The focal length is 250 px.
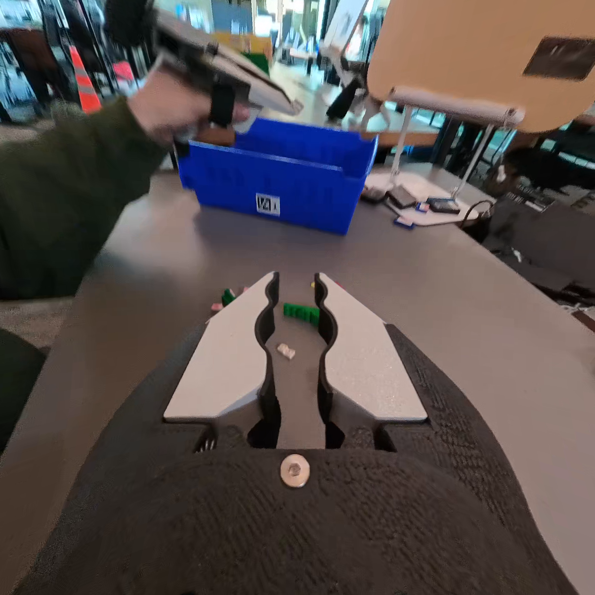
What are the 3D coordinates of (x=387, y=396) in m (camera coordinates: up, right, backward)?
(-0.027, 0.025, -0.069)

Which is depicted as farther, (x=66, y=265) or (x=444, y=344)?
(x=66, y=265)

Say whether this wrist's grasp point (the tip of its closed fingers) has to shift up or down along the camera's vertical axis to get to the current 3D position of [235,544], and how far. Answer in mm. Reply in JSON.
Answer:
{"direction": "down", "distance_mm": 54}

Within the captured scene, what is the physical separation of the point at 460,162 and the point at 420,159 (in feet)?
5.223

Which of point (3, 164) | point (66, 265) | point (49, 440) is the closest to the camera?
point (49, 440)

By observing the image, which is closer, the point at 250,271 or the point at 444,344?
the point at 444,344

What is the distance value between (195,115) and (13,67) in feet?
18.151

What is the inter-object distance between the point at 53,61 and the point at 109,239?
4431 millimetres

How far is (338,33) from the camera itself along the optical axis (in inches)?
28.55

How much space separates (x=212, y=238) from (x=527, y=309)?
1.435 ft

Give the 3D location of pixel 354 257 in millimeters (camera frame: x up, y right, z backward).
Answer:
(59, 85, -369)

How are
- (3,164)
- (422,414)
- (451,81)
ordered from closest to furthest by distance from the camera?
(422,414) < (3,164) < (451,81)

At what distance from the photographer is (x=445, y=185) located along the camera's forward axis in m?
0.592

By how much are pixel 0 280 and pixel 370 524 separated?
15.82 inches

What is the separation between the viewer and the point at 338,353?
0.082 m

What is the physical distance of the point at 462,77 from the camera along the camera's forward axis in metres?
0.390

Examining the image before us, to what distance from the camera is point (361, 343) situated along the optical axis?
3.39 inches

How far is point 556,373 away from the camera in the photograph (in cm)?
25.5

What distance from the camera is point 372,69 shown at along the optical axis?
46.4 centimetres

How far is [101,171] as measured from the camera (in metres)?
0.268

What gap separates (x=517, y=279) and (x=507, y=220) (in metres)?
0.188

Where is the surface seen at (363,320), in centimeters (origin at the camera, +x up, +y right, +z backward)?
(-0.9, 2.6, -9.7)

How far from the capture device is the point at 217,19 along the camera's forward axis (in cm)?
449.4

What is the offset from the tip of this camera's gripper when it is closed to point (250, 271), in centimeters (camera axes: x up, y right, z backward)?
(2.2, -6.2, -17.7)

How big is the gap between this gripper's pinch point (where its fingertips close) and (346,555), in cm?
12.6

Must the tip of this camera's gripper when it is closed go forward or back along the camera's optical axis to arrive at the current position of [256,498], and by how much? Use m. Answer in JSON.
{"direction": "back", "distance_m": 0.107}

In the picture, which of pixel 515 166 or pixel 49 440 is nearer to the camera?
pixel 49 440
